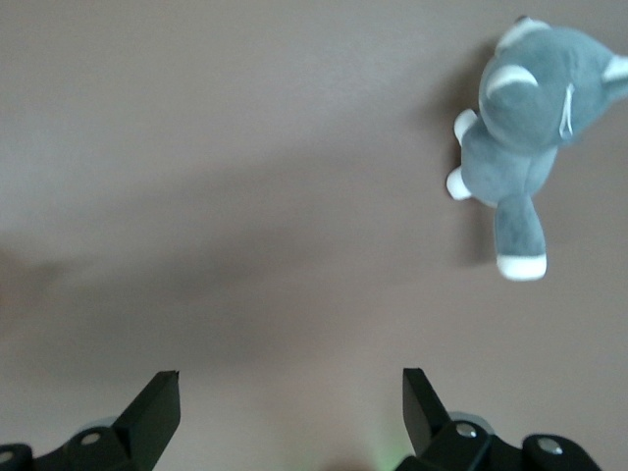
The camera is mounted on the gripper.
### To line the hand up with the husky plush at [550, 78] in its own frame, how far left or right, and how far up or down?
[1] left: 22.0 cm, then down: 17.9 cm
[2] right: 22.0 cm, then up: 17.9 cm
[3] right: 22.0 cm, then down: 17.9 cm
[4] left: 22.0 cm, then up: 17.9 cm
2

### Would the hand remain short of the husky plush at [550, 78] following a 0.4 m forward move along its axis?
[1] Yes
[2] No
2

